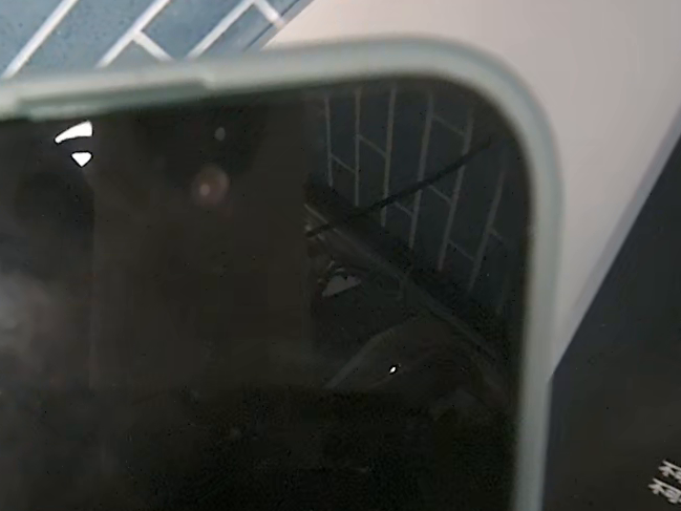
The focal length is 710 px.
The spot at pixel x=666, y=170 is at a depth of 12 inches.
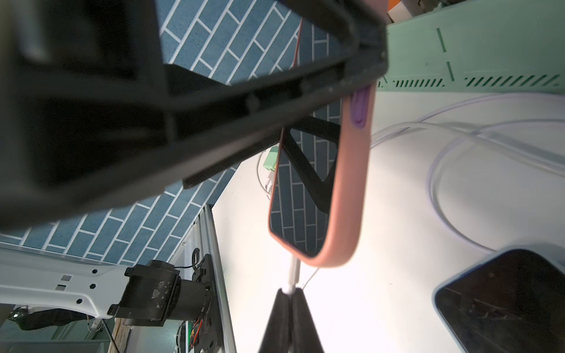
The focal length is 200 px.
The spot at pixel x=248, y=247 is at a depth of 14 inches.
